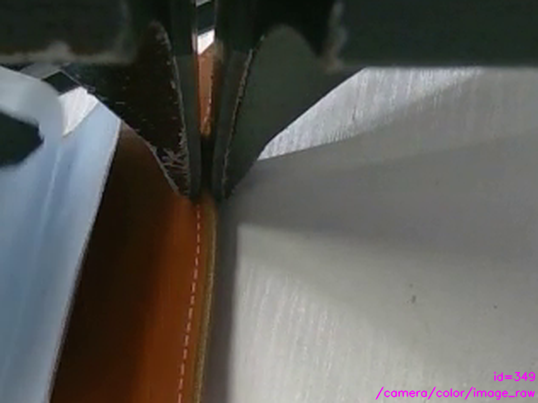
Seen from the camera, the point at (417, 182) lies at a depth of 4.8 in.
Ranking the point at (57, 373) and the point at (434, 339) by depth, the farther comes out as the point at (57, 373).
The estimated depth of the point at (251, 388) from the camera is 4.7 in.
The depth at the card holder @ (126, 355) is 5.5 in.
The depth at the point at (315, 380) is 4.4 in.
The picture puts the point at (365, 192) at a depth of 5.0 in.
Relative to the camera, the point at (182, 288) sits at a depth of 5.5 in.
